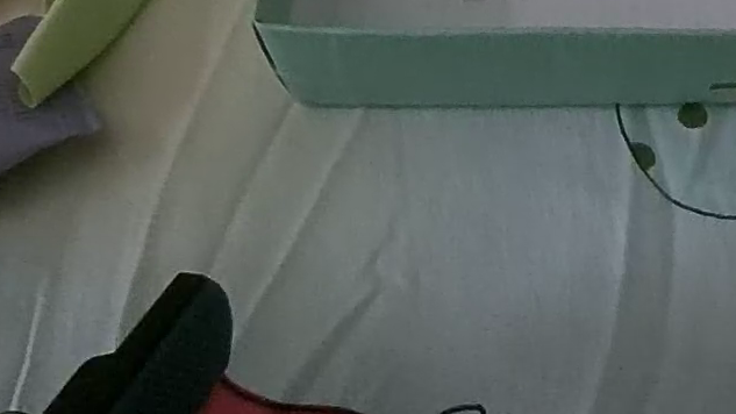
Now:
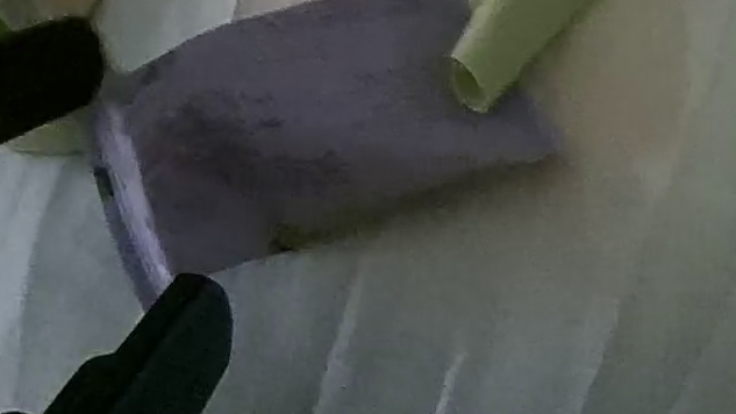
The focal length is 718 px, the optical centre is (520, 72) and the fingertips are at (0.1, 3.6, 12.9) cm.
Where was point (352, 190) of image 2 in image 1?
out of view
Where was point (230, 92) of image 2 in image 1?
out of view
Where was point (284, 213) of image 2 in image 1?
out of view
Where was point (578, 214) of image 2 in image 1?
[118, 176]
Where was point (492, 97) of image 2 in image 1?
[42, 95]
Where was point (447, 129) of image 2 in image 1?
[20, 125]
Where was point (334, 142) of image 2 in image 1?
out of view
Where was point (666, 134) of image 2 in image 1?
[186, 101]
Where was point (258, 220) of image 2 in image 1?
out of view
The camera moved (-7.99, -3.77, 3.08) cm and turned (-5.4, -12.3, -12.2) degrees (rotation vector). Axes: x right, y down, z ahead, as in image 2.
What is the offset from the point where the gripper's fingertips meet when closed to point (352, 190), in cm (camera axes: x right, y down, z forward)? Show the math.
Match in image 1: out of view, so can't triangulate
Estimated depth ≈ 13.8 cm
Right of the camera = (x − centre x) × depth ÷ focal length = (352 − 520) × 13.8 ÷ 718 = -3.2 cm
Down from the camera = (y − centre y) × depth ÷ focal length = (190 − 72) × 13.8 ÷ 718 = 2.3 cm
Offset = (right, down, depth) − fingertips = (-3.2, 2.3, 13.8) − (0.1, 3.6, 12.9) = (-3.3, -1.3, 0.9) cm
Between the fingers? maybe
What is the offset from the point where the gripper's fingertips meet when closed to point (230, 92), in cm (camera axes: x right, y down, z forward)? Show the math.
Match in image 1: out of view, so can't triangulate
Estimated depth ≈ 13.4 cm
Right of the camera ≈ -5.7 cm
Down from the camera ≈ 0.4 cm
Offset = (right, down, depth) − fingertips = (-5.7, 0.4, 13.4) − (0.1, 3.6, 12.9) = (-5.8, -3.2, 0.5) cm
Between the fingers? no
